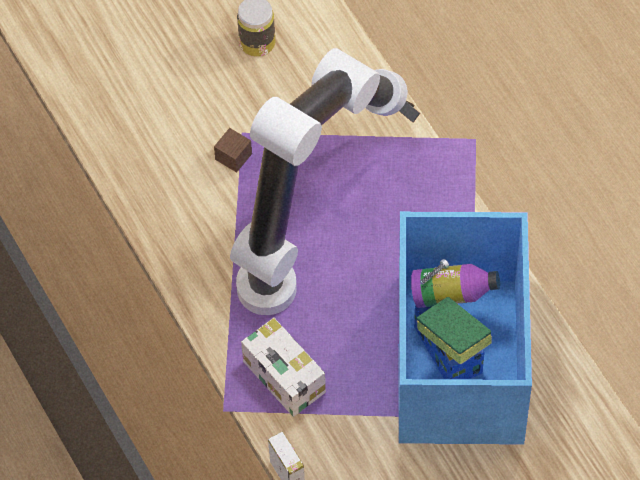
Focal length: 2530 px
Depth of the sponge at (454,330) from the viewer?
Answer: 13.0 feet
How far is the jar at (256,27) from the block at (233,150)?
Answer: 0.7 feet
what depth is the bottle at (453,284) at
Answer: 13.1 feet
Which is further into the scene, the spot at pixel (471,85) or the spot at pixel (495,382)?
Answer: the spot at pixel (471,85)
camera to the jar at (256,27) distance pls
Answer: 14.1 feet
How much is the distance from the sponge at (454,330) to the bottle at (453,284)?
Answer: 0.3 feet
